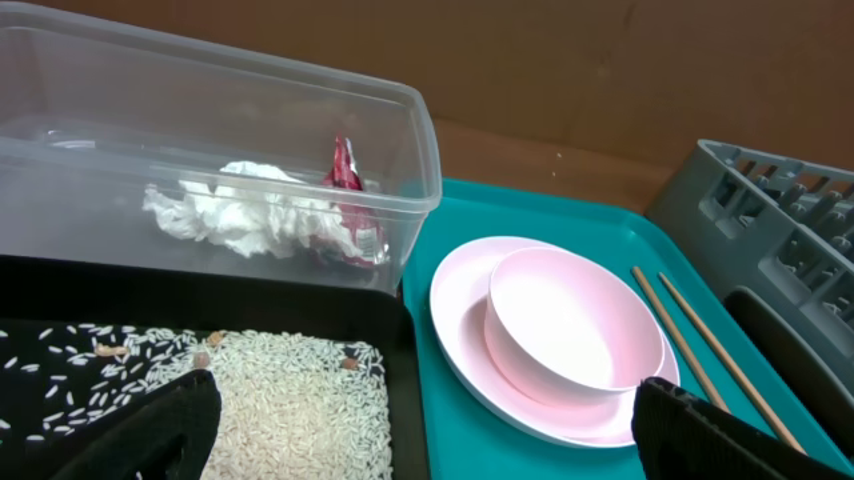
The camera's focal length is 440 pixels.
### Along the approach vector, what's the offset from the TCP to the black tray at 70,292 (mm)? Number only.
127

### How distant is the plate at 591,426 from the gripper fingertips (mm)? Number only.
222

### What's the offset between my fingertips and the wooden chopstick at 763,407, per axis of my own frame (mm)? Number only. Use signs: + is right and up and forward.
254, -183, 166

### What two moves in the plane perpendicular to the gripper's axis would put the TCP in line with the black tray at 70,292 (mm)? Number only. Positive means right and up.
-196, -57

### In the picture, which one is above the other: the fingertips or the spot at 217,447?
the fingertips

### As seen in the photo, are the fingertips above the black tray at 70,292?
no

